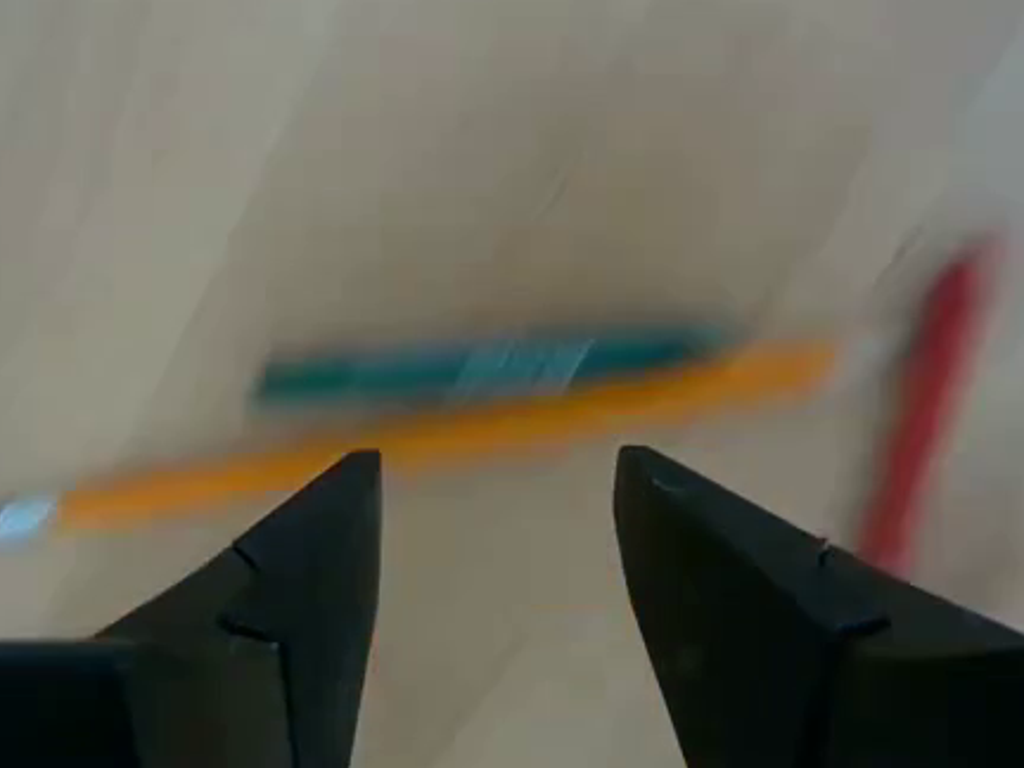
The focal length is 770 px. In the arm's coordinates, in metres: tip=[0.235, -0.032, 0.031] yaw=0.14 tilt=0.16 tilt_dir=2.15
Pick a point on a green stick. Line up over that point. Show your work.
Green stick: at (489, 366)
Going straight down, the gripper lands at: (491, 408)
Error right in the image ≈ -0.001 m
Error up in the image ≈ 0.009 m
Image right, in the arm's axes = (cos(yaw), sin(yaw)) = (cos(0.14), sin(0.14)) = (0.990, 0.140)
Image up, in the arm's axes = (-sin(yaw), cos(yaw)) = (-0.140, 0.990)
Move = error right · image right + error up · image up = -0.001 · (0.990, 0.140) + 0.009 · (-0.140, 0.990) = (-0.002, 0.009) m
Goal = tip + move = (0.235, -0.032) + (-0.002, 0.009) = (0.233, -0.023) m
Distance to move = √((-0.002)² + 0.009²) = 0.009 m
Lined up to begin with (within 0.02 m)? 0.009 < 0.02, so yes
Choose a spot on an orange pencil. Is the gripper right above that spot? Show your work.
Orange pencil: at (420, 434)
Going straight down, the gripper lands at: (491, 408)
Error right in the image ≈ -0.014 m
Error up in the image ≈ -0.006 m
Image right, in the arm's axes = (cos(yaw), sin(yaw)) = (cos(0.14), sin(0.14)) = (0.990, 0.140)
Image up, in the arm's axes = (-sin(yaw), cos(yaw)) = (-0.140, 0.990)
Move = error right · image right + error up · image up = -0.014 · (0.990, 0.140) + (-0.006) · (-0.140, 0.990) = (-0.013, -0.008) m
Goal = tip + move = (0.235, -0.032) + (-0.013, -0.008) = (0.222, -0.040) m
Distance to move = √((-0.013)² + (-0.008)²) = 0.015 m
Lined up (within 0.02 m)? 0.015 < 0.02, so yes
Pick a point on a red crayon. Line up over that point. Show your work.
Red crayon: at (925, 385)
Going straight down, the gripper lands at: (491, 408)
Error right in the image ≈ 0.082 m
Error up in the image ≈ 0.007 m
Image right, in the arm's axes = (cos(yaw), sin(yaw)) = (cos(0.14), sin(0.14)) = (0.990, 0.140)
Image up, in the arm's axes = (-sin(yaw), cos(yaw)) = (-0.140, 0.990)
Move = error right · image right + error up · image up = 0.082 · (0.990, 0.140) + 0.007 · (-0.140, 0.990) = (0.080, 0.018) m
Goal = tip + move = (0.235, -0.032) + (0.080, 0.018) = (0.315, -0.014) m
Distance to move = √(0.080² + 0.018²) = 0.082 m
Lined up to begin with (within 0.02 m)? 0.082 ≥ 0.02, so no
